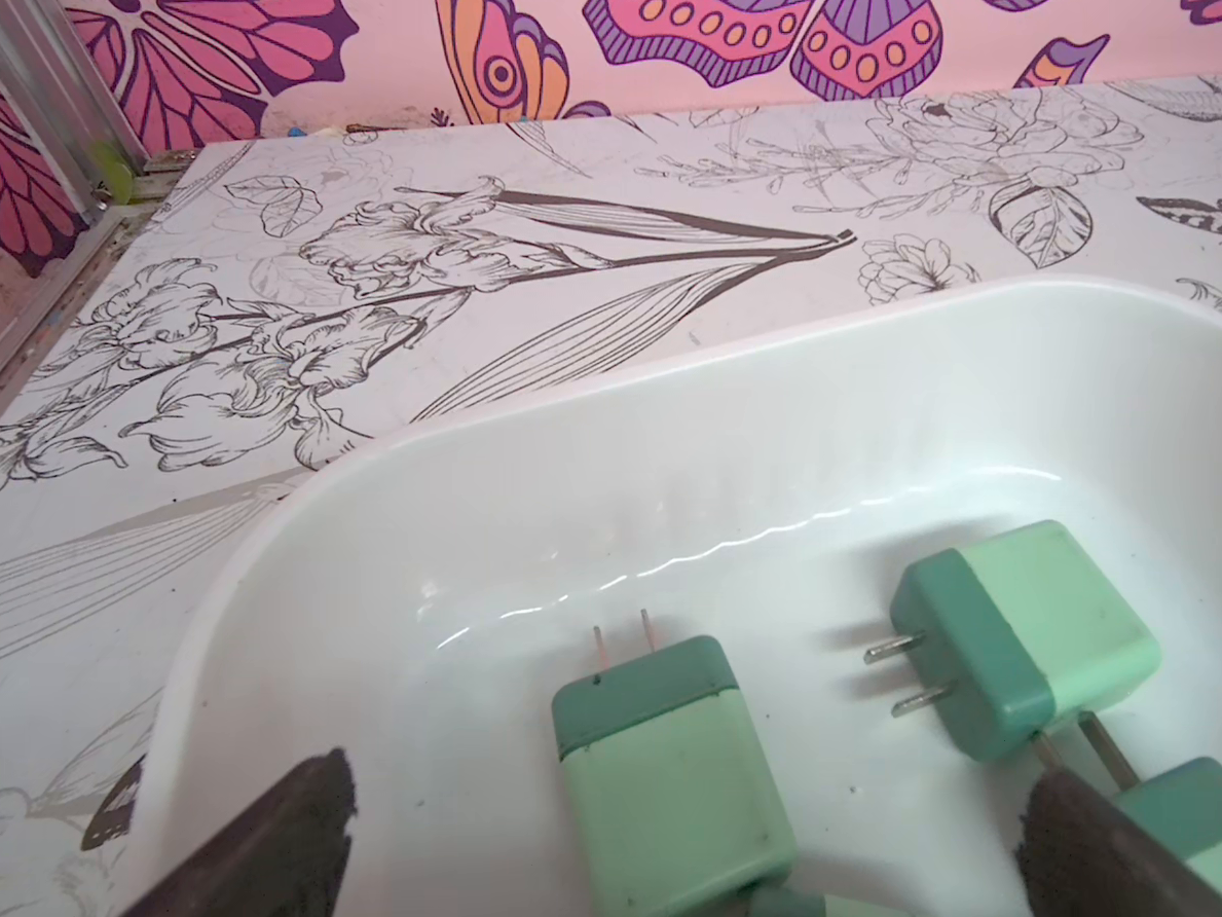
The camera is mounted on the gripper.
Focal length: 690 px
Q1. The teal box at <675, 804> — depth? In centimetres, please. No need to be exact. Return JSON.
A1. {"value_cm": 14}

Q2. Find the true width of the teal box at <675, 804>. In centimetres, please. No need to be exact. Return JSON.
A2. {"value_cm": 4}

